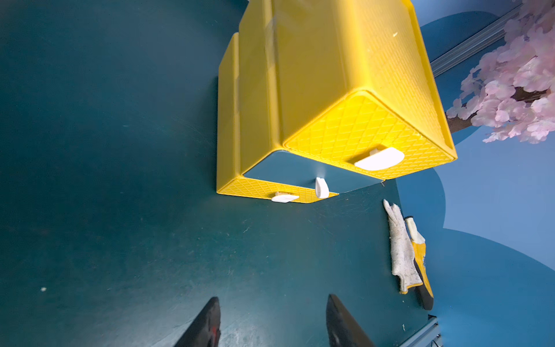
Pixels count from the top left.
Measured in 3D, the distance from the point at 434,286 to the point at 56,241 is 85.1 centimetres.
The point at 43,47 appears at a camera distance of 19.8 centimetres.
Of the point at 163,77 and the point at 399,24, the camera is farther from the point at 163,77.
From where the picture was taken, the point at 309,256 is about 34.2 centimetres away.
The depth of the point at 434,286 minus the depth of the point at 56,241 comes out to 42.6 centimetres.
The distance from the camera to the point at 271,90 comes out to 18.1 centimetres.
The distance separating the point at 309,256 and the point at 271,90 is roughly 26.5 centimetres.
